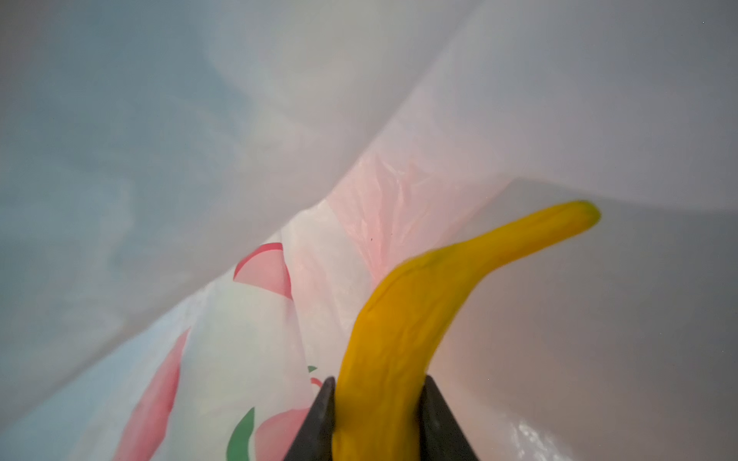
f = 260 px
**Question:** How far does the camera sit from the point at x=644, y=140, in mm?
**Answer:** About 121 millimetres.

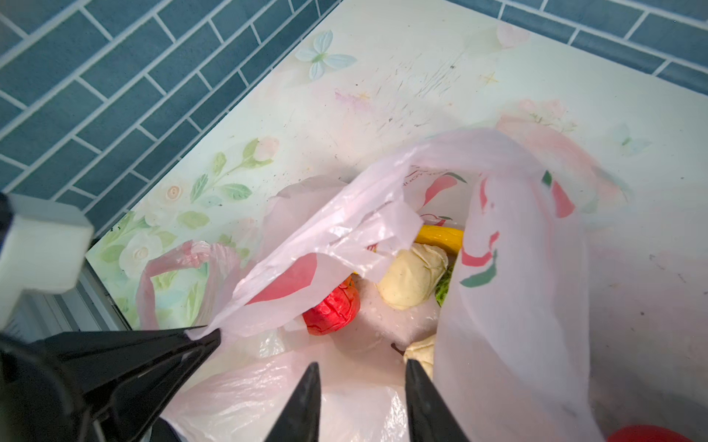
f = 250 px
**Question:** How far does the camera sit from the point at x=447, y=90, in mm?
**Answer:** About 402 millimetres.

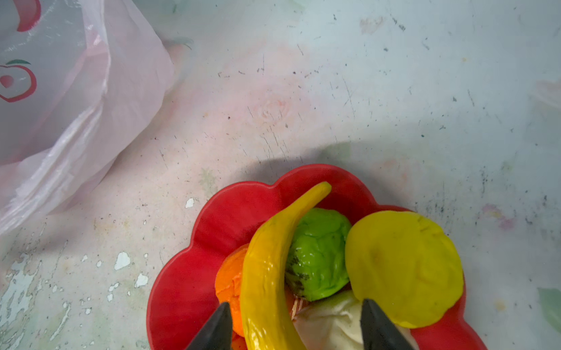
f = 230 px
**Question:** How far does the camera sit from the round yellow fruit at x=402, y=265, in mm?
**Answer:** About 117 millimetres.

